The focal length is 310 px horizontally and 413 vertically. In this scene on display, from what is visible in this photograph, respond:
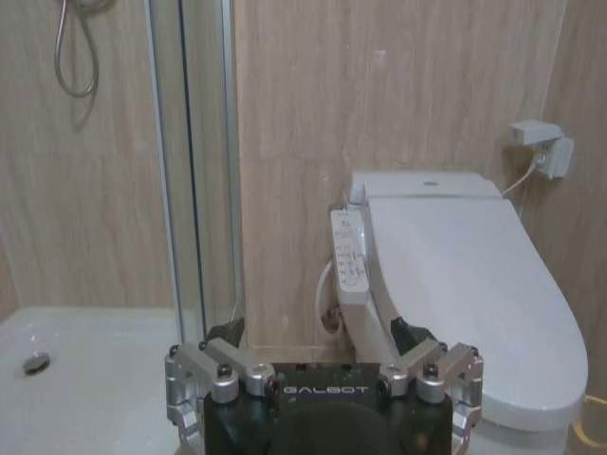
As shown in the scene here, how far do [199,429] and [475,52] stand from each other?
1129mm

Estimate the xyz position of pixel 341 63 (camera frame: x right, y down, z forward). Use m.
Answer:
(0.113, -0.396, 0.972)

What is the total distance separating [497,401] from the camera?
41.4 centimetres

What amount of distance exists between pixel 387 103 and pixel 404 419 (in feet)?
3.256

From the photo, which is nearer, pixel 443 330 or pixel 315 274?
pixel 443 330

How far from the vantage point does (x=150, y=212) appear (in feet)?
3.381

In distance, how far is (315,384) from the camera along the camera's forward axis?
12.3 centimetres

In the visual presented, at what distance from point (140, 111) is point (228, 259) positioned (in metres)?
0.442

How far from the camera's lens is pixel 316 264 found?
1074 mm

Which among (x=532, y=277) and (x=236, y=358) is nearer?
(x=236, y=358)

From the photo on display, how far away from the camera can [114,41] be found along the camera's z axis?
3.039ft

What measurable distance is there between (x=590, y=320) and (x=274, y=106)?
1033mm

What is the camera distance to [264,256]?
1059mm

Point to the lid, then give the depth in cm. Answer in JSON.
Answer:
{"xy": [455, 274], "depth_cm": 63.3}

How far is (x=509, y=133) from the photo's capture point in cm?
101.0

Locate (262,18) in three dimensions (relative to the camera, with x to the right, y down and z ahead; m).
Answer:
(-0.135, -0.487, 0.936)

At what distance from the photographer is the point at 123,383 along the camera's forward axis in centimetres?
89.5
